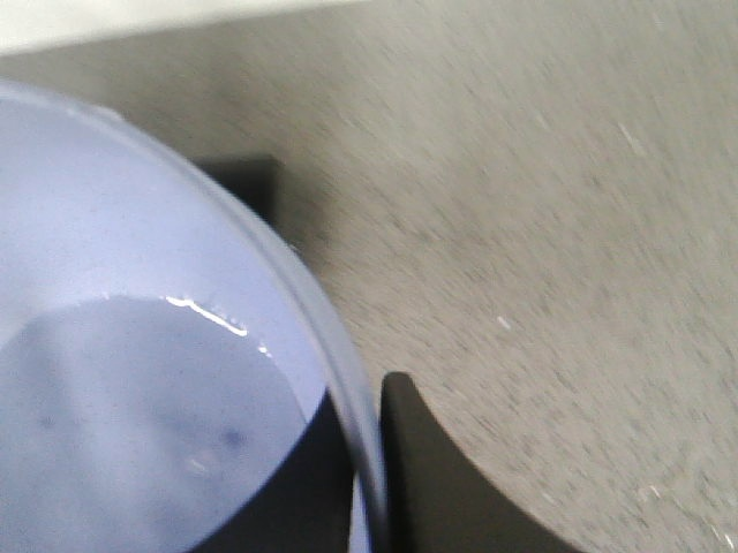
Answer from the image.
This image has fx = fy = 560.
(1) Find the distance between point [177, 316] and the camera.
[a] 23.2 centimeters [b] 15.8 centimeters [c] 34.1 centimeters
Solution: b
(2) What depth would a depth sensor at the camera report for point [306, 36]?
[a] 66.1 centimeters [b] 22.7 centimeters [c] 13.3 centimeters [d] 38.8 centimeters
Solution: d
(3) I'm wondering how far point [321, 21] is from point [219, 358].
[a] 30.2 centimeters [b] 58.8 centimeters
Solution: a
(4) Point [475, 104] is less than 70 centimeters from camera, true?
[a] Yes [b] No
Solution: a
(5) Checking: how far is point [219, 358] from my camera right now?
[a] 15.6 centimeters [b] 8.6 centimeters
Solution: a
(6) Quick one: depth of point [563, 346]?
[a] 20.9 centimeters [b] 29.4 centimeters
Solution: b
